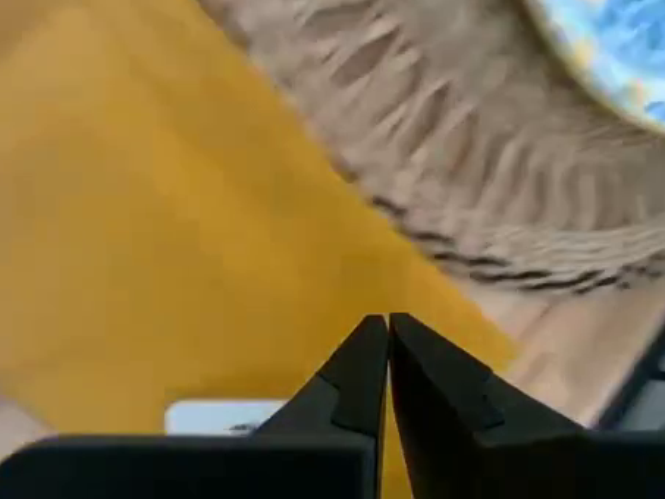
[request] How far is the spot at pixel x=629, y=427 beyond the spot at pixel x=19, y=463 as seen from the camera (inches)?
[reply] 8.1 inches
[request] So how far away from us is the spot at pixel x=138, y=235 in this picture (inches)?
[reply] 5.6 inches
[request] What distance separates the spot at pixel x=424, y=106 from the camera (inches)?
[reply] 7.0 inches
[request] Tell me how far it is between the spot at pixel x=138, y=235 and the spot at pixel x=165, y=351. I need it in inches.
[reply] 1.4 inches
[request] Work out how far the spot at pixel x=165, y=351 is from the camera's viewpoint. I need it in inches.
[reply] 5.8 inches
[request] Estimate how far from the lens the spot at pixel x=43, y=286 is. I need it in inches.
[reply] 5.3 inches
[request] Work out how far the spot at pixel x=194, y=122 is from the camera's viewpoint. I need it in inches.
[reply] 5.7 inches
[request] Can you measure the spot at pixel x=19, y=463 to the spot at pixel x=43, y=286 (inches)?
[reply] 4.5 inches
